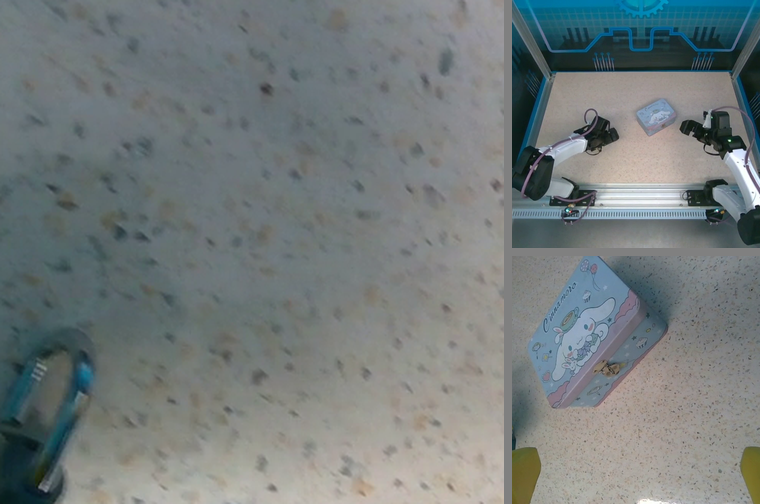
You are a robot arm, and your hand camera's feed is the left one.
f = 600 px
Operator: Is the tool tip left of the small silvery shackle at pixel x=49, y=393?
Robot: no
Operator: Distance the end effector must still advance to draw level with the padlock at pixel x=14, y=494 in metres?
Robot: 0.010 m
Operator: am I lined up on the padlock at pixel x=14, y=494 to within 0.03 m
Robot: no
